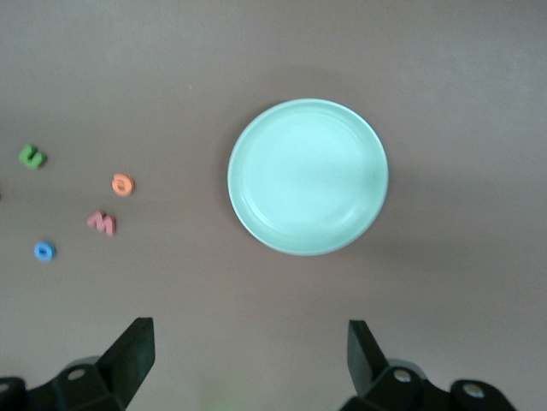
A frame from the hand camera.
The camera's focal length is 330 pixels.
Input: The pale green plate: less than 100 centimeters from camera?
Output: yes
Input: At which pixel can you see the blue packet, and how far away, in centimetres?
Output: I can't answer that: there isn't a blue packet in the photo.
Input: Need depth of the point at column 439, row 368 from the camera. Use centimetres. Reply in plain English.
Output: Roughly 54.5 centimeters from the viewpoint.
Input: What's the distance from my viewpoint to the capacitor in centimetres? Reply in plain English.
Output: The camera can't see the capacitor from here.
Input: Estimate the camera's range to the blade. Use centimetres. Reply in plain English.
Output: I can't see the blade here.
